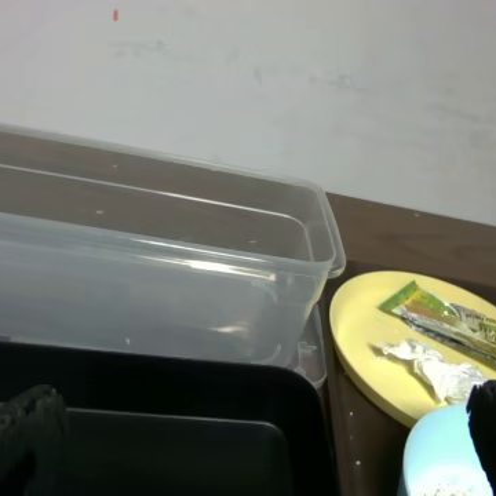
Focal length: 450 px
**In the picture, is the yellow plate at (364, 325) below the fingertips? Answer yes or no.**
No.

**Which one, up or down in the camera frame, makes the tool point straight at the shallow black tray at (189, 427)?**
Down.

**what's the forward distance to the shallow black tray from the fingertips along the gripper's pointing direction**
About 125 mm.

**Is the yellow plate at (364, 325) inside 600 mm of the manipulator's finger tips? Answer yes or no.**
Yes.

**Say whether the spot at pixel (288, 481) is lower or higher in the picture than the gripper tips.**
Lower.

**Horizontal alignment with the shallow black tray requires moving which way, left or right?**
Left.

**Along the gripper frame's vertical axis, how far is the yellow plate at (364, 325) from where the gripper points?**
153 mm down.

